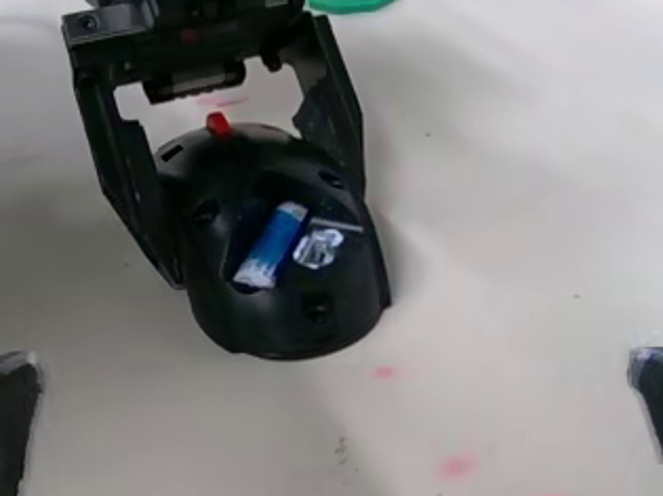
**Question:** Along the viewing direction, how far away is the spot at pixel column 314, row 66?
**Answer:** Its depth is about 287 mm.

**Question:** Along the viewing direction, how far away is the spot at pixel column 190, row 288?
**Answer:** Its depth is about 243 mm.

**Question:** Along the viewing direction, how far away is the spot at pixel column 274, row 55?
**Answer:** Its depth is about 300 mm.

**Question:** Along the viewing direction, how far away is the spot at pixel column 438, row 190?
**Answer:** Its depth is about 301 mm.

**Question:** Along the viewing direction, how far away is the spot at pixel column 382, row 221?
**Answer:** Its depth is about 287 mm.

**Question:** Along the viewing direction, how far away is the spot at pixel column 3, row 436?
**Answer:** Its depth is about 82 mm.

